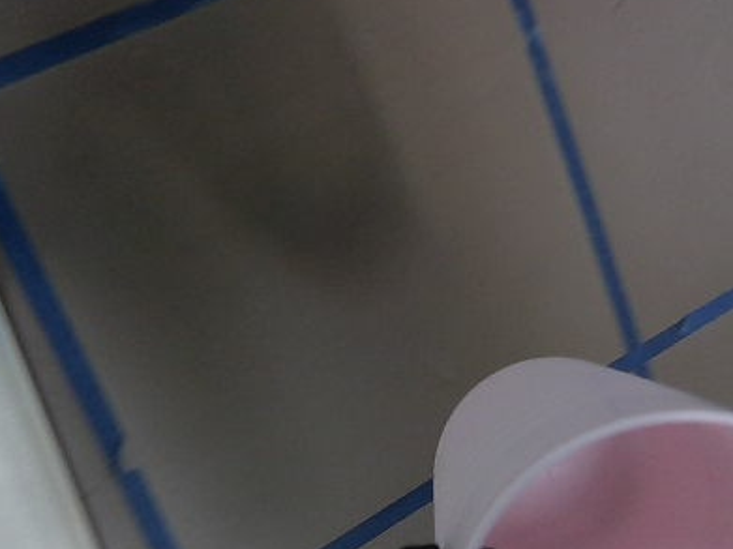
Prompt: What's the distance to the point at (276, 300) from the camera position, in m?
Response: approx. 0.369m

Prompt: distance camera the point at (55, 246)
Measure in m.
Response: approx. 0.334m

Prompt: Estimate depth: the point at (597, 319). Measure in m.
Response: approx. 0.431m

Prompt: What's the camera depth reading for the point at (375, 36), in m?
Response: approx. 0.377m

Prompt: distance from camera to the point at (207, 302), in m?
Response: approx. 0.358m

